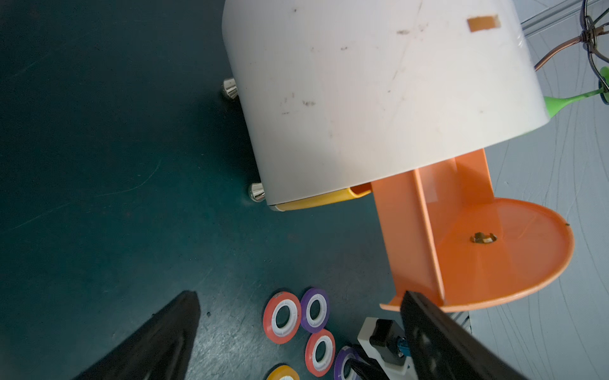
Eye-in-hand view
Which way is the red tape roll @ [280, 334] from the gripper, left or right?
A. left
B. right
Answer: A.
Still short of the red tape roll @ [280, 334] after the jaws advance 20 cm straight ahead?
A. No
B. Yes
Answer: A.
